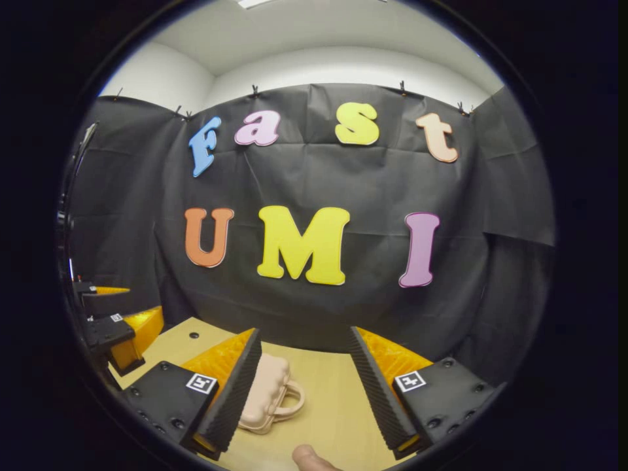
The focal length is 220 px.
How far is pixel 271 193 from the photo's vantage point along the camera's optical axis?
34.87 inches

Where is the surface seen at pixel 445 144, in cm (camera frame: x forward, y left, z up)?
(76.1, -59.2, 48.1)

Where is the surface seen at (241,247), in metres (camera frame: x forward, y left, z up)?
(0.924, 0.325, -0.056)

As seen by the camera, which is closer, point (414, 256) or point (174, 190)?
point (414, 256)

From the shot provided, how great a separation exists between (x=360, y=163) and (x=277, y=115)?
0.52 metres

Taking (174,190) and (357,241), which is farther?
(174,190)

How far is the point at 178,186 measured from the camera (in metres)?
1.09

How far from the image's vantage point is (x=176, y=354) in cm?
62.2

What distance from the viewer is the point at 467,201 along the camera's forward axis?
0.76 metres

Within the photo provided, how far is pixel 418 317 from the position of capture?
2.480 ft

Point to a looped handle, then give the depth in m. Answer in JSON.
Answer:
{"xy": [292, 398], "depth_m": 0.492}

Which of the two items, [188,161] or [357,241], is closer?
[357,241]

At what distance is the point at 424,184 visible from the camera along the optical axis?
30.14 inches

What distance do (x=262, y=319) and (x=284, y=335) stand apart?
0.428 ft

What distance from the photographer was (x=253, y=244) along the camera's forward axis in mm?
908

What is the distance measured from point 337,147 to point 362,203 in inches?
11.58

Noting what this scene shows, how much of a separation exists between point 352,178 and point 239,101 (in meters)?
0.91

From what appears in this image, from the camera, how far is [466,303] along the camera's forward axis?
2.399ft
